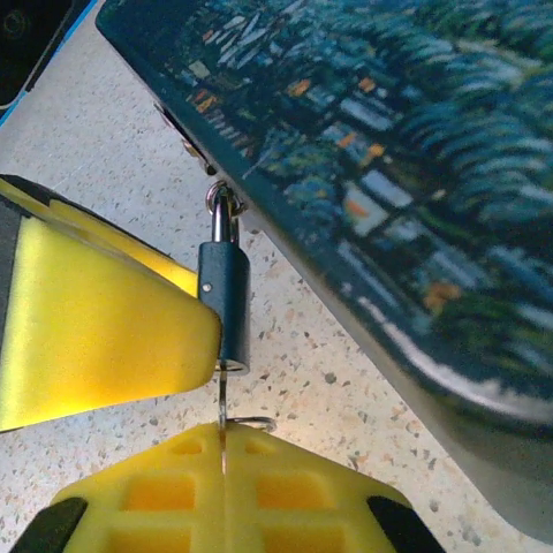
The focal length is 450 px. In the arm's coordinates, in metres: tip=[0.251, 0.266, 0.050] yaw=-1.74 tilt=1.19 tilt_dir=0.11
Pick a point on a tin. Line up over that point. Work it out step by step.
Tin: pixel (389, 150)
Going straight down, the gripper lands at: (224, 448)
Gap right in the picture ≈ 0.052 m
Gap up in the picture ≈ 0.010 m
Picture right, in the arm's axes = (cos(yaw), sin(yaw)) = (cos(-1.74), sin(-1.74)) = (-0.168, -0.986)
Picture up, in the arm's axes = (-sin(yaw), cos(yaw)) = (0.986, -0.168)
Move = gap right × picture right + gap up × picture up = 0.052 × (-0.168, -0.986) + 0.010 × (0.986, -0.168) = (0.001, -0.053) m
New position = tip + move = (0.251, 0.266) + (0.001, -0.053) = (0.252, 0.213) m
Length of the move = √(0.001² + (-0.053)²) = 0.053 m
Lined up before moving (within 0.02 m)? 0.053 ≥ 0.02, so no
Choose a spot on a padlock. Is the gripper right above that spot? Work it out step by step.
Padlock: pixel (225, 303)
Going straight down, the gripper lands at: (224, 448)
Gap right in the picture ≈ 0.012 m
Gap up in the picture ≈ 0.023 m
Picture right, in the arm's axes = (cos(yaw), sin(yaw)) = (cos(-1.74), sin(-1.74)) = (-0.168, -0.986)
Picture up, in the arm's axes = (-sin(yaw), cos(yaw)) = (0.986, -0.168)
Move = gap right × picture right + gap up × picture up = 0.012 × (-0.168, -0.986) + 0.023 × (0.986, -0.168) = (0.021, -0.016) m
New position = tip + move = (0.251, 0.266) + (0.021, -0.016) = (0.272, 0.250) m
Length of the move = √(0.021² + (-0.016)²) = 0.026 m
Lined up (within 0.02 m)? 0.026 ≥ 0.02, so no
